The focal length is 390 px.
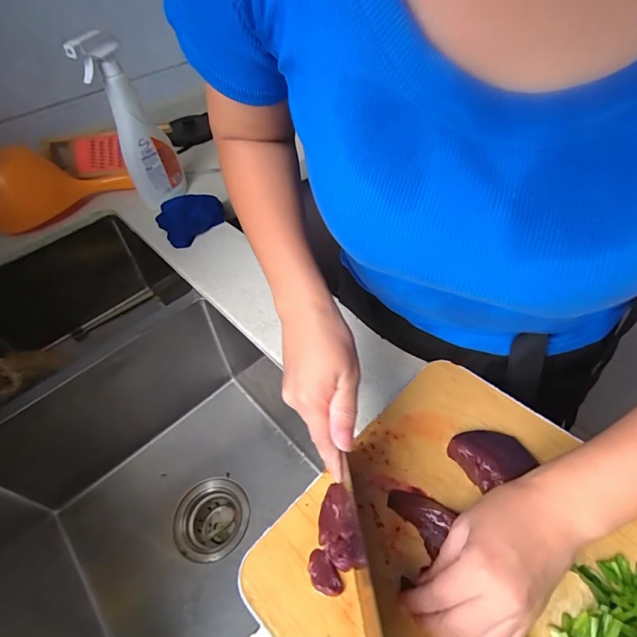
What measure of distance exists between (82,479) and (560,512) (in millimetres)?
610

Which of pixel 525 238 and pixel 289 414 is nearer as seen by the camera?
pixel 525 238

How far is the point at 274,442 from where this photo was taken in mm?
629

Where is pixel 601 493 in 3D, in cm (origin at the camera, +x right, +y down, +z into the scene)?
(18.4, 11.4, 25.6)

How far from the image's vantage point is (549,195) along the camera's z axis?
0.180 meters

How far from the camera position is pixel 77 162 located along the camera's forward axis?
2.737 ft

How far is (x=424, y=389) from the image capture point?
41.6 cm

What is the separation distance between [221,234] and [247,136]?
1.102ft

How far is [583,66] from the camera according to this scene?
0.156m

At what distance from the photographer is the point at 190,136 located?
0.942 metres

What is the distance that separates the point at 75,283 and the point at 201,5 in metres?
0.849

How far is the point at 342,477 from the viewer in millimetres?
316

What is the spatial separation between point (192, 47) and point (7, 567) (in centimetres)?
67.3

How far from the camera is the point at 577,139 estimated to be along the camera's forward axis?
0.543 ft

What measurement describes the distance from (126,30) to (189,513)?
96.5 cm

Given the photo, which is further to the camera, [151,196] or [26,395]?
[151,196]

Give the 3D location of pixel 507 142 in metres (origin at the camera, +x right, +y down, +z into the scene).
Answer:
(0.086, -0.080, 0.179)

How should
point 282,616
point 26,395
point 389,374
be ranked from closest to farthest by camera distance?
point 282,616 < point 389,374 < point 26,395

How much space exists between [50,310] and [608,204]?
100.4 cm

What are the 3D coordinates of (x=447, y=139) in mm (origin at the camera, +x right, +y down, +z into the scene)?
(62, -86, 189)

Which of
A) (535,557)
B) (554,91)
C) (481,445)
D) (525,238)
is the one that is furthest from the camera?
(481,445)

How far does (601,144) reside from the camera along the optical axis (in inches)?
6.37
